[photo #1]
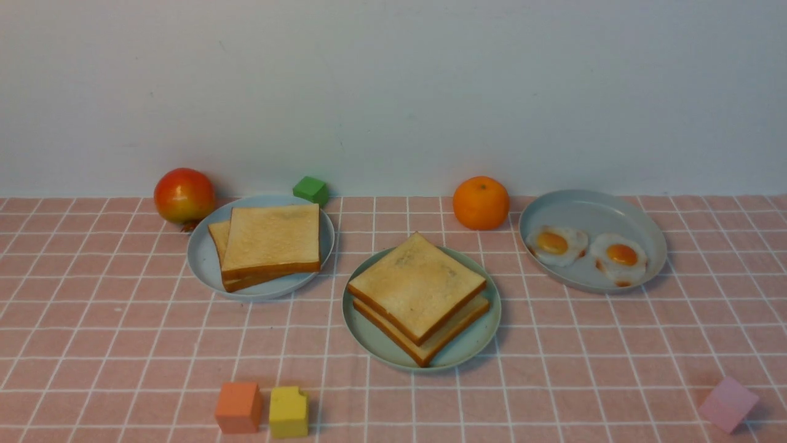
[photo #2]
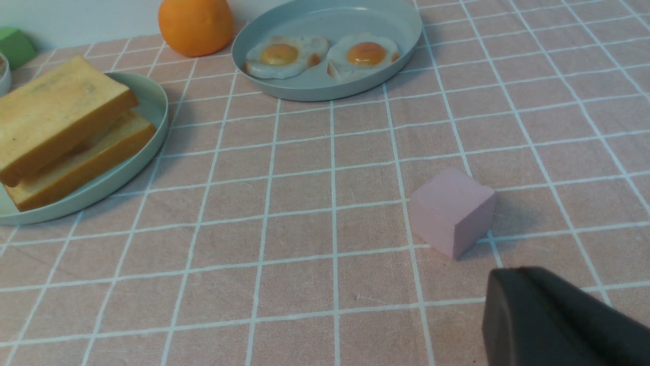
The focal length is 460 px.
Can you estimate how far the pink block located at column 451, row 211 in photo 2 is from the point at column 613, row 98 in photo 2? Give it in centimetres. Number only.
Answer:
24.1
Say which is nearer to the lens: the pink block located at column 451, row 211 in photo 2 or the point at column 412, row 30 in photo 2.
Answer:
pink block located at column 451, row 211 in photo 2
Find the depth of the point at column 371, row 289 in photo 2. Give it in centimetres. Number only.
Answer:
31.4
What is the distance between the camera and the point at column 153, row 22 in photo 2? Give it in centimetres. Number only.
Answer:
64.1
